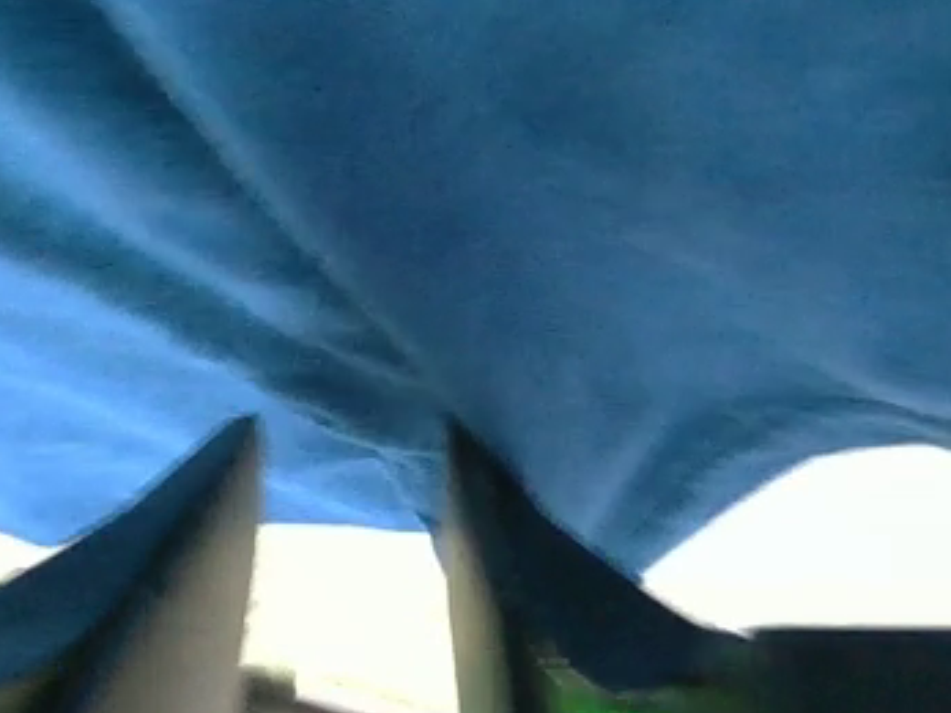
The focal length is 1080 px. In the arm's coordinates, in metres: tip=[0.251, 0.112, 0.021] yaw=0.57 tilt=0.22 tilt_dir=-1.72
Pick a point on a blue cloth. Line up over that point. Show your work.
Blue cloth: at (683, 75)
Spot straight below the gripper: (355, 402)
Offset right in the picture: about 0.031 m
Offset up in the picture: about 0.068 m
Picture right, in the arm's axes = (cos(yaw), sin(yaw)) = (cos(0.57), sin(0.57)) = (0.842, 0.540)
Picture up, in the arm's axes = (-sin(yaw), cos(yaw)) = (-0.540, 0.842)
Move = offset right * picture right + offset up * picture up = 0.031 * (0.842, 0.540) + 0.068 * (-0.540, 0.842) = (-0.011, 0.074) m
New position = tip + move = (0.251, 0.112) + (-0.011, 0.074) = (0.240, 0.186) m
Distance to move = sqrt((-0.011)^2 + 0.074^2) = 0.075 m
Lined up already (within 0.02 m)? 0.075 >= 0.02, so no
